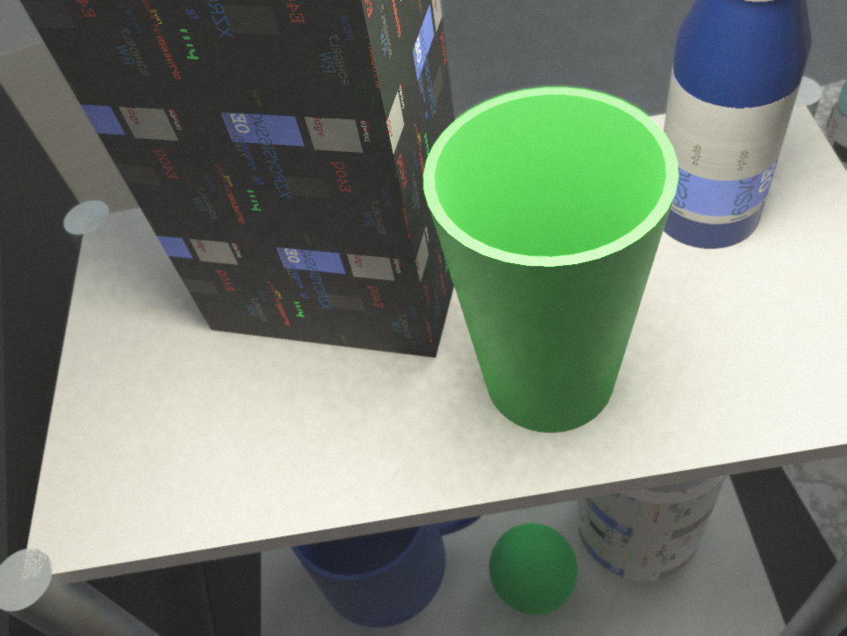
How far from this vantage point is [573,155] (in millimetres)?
251

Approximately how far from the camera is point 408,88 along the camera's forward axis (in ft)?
0.778

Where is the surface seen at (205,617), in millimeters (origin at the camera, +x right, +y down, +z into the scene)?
(-155, 212, 583)

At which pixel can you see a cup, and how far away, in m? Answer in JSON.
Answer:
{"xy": [550, 205], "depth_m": 0.268}

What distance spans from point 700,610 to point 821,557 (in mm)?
94

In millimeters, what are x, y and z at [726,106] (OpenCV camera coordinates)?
(101, -70, 273)

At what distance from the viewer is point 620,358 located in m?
0.265

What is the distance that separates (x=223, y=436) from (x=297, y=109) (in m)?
0.136

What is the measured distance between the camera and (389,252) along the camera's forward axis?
26.7 centimetres

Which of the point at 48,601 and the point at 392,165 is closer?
the point at 392,165

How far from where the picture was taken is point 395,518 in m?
0.279

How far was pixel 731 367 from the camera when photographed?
296mm

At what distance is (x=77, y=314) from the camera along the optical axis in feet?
1.152

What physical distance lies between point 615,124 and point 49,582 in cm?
23.8

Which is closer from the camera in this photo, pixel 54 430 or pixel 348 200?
pixel 348 200

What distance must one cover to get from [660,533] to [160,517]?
293 mm

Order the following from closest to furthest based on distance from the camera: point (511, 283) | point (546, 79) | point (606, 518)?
point (511, 283) < point (606, 518) < point (546, 79)

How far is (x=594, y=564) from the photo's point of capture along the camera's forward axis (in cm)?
55.0
